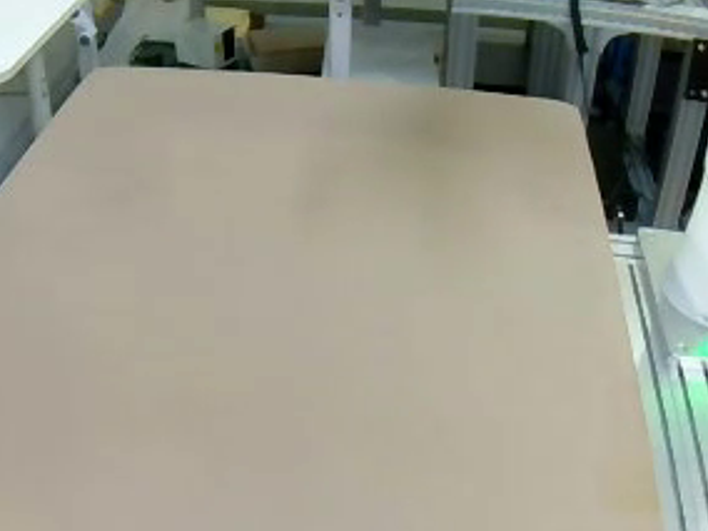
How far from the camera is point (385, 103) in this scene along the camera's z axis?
1.05m

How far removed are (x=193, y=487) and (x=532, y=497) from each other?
0.23 m

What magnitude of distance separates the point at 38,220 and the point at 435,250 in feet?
1.22

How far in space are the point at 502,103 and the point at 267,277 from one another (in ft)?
1.46

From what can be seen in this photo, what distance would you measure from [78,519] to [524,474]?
0.983 ft

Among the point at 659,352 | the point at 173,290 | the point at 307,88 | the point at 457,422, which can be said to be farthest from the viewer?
the point at 307,88

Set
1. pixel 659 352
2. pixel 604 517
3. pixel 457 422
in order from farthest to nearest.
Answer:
1. pixel 659 352
2. pixel 457 422
3. pixel 604 517

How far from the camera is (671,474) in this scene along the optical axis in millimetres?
786

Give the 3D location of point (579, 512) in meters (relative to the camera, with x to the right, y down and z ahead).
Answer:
(0.152, 0.160, 0.574)

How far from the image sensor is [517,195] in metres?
0.89

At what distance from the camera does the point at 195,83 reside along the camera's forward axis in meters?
1.07

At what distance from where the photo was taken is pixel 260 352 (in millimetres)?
686

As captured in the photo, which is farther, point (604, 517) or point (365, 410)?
point (365, 410)

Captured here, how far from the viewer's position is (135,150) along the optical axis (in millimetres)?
938

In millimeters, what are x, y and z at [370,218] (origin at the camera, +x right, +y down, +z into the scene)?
(16, -44, 844)

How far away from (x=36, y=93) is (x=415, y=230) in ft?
2.64

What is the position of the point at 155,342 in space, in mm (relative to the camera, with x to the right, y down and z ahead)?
(-154, 59, 691)

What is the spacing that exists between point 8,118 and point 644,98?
76.71 inches

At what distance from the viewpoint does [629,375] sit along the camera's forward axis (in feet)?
2.26

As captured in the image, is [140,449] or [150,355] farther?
[150,355]

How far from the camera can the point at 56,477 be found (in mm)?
573

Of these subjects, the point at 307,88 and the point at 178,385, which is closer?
the point at 178,385

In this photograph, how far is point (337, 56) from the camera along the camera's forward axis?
2.03 m
